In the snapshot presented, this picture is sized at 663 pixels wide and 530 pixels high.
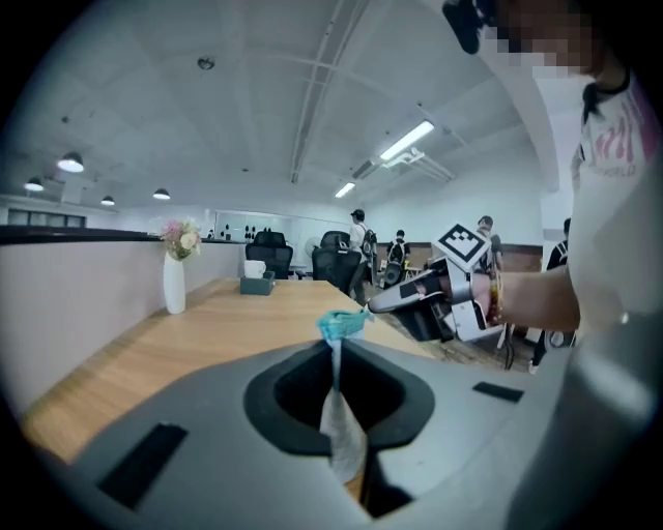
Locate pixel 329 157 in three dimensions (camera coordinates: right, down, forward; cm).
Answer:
(-6.5, -268.0, 357.8)

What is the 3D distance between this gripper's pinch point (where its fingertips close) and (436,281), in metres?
0.155

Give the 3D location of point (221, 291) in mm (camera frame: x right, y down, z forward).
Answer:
(-543, 144, 663)

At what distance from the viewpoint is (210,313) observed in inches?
17.24

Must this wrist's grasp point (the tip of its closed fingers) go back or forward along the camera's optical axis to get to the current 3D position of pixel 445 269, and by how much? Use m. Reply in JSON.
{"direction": "forward", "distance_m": 0.073}

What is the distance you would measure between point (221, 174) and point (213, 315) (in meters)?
5.649

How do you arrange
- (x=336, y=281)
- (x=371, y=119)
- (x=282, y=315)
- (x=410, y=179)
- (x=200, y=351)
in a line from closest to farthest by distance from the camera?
1. (x=200, y=351)
2. (x=282, y=315)
3. (x=336, y=281)
4. (x=371, y=119)
5. (x=410, y=179)

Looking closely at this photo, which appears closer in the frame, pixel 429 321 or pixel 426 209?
pixel 429 321

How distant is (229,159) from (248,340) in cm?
540.6

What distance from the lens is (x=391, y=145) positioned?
86.27 inches

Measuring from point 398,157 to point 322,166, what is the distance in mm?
2333

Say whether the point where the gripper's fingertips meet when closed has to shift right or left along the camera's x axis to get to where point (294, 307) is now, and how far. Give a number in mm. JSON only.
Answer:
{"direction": "left", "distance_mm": 159}

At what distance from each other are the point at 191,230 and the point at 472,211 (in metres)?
3.824

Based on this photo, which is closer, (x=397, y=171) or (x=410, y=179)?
(x=397, y=171)

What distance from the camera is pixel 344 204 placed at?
17.879 ft

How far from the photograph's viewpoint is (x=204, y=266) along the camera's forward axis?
2.374 ft

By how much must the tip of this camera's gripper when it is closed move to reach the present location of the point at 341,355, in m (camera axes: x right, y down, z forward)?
(-0.002, 0.010, -0.014)

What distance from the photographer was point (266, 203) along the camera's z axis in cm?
473.6

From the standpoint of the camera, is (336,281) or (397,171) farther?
(397,171)

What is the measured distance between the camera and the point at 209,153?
311.9 cm

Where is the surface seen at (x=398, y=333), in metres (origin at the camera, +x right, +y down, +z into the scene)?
(0.208, 0.227, 0.447)

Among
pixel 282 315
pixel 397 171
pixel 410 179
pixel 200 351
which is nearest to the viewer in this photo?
pixel 200 351

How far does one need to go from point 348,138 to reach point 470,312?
3760 mm

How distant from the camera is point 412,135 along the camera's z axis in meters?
1.795

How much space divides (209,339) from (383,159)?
3392 millimetres

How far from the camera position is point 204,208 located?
402.7 centimetres

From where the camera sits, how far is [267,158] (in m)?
3.765
